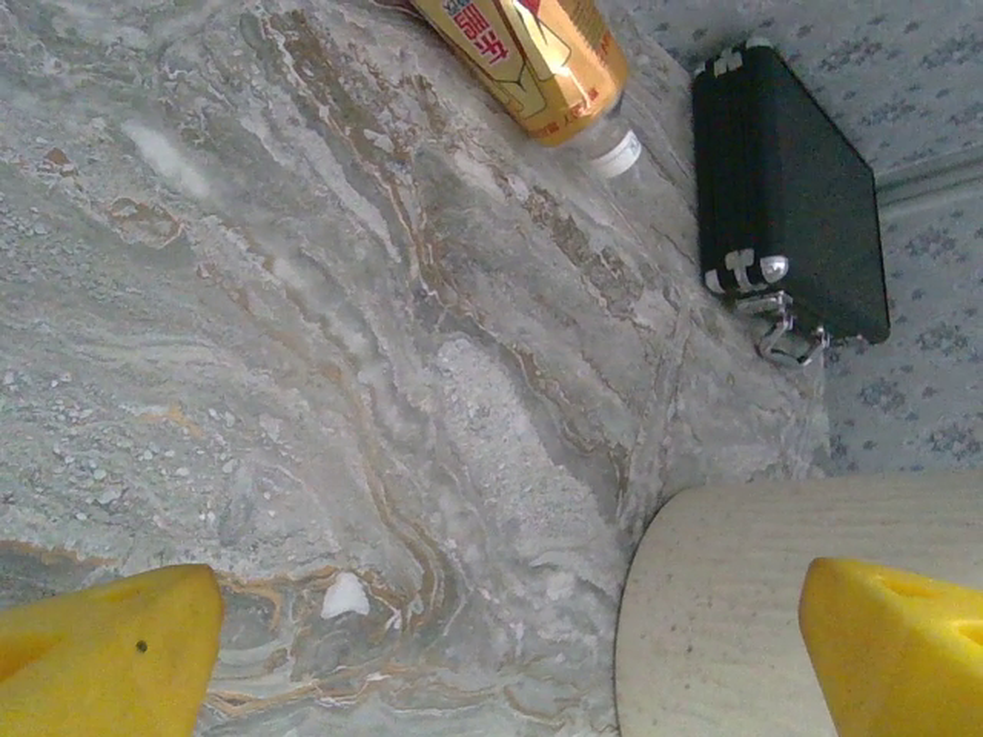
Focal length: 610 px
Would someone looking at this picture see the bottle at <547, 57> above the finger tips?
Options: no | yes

yes

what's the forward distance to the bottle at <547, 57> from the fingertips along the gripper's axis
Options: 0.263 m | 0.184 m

0.263 m

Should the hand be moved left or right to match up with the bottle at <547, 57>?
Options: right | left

right

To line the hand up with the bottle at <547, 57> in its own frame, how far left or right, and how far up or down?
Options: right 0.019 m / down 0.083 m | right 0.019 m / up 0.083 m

right 0.019 m / up 0.083 m

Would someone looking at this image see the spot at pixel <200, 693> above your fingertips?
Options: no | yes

no

